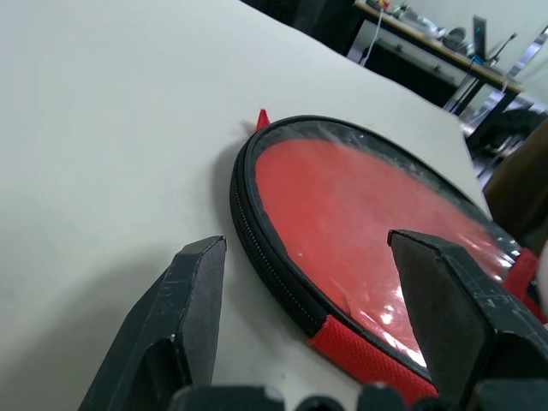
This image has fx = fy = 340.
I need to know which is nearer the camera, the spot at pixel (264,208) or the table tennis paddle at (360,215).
The spot at pixel (264,208), I think.

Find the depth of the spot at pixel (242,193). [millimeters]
Around 159 millimeters.

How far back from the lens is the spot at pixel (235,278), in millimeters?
139 millimeters.

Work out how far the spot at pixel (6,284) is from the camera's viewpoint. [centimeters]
It's roughly 10.4 centimeters from the lens.

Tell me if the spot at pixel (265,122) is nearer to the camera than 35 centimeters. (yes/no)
yes

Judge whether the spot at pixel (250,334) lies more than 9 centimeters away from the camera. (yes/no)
yes

